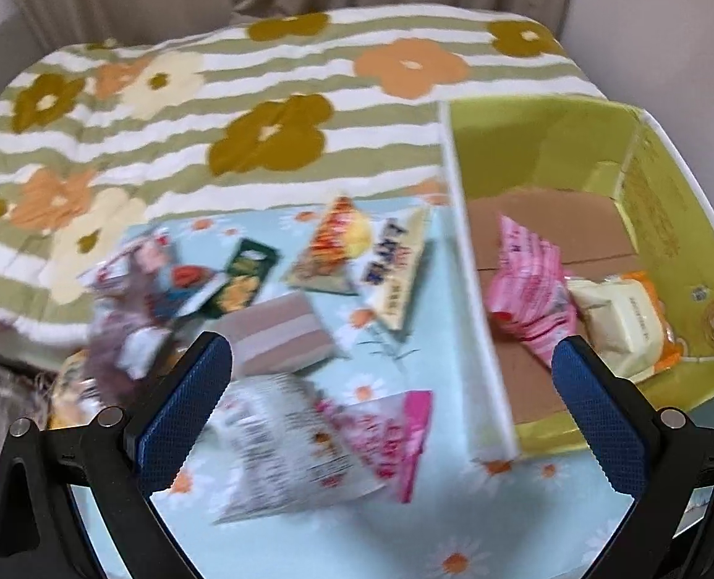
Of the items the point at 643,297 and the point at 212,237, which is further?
the point at 212,237

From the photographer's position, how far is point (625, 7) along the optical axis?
0.646 meters

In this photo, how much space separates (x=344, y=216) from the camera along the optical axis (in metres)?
0.330

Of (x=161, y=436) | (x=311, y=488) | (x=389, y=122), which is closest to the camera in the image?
(x=161, y=436)

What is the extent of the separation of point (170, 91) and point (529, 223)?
993 mm

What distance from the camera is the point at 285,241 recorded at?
0.420m

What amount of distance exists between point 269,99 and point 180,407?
2.959 feet

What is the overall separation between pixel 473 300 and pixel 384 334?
14.6 centimetres

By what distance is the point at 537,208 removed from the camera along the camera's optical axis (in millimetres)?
398

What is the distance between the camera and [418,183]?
67.3cm

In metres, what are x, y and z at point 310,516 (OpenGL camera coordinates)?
(-0.045, -0.200, -0.287)

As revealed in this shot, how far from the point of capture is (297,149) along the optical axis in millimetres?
736

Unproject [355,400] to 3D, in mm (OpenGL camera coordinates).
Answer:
(-3, -102, -336)

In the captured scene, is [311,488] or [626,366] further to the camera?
[626,366]

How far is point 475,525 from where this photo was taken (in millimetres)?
268

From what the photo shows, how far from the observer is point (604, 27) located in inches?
30.61

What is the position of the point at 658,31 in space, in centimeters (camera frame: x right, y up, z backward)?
(77.5, 63.8, -56.8)

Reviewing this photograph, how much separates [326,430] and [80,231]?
0.733 meters

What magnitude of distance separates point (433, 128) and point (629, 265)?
1.736ft

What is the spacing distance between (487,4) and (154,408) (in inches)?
57.41

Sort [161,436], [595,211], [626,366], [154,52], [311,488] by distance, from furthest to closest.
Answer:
[154,52], [595,211], [626,366], [311,488], [161,436]

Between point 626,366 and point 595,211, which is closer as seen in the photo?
point 626,366

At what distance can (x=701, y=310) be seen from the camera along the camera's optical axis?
0.821ft
